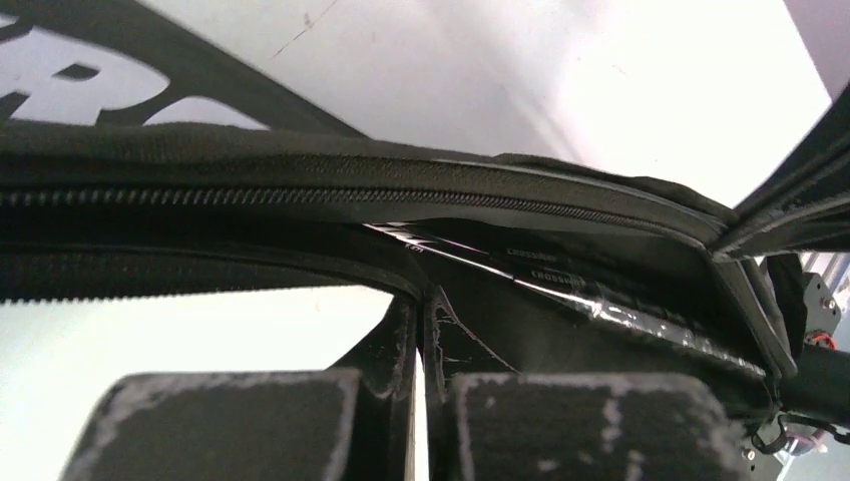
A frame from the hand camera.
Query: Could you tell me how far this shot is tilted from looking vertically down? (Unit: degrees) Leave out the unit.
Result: 23
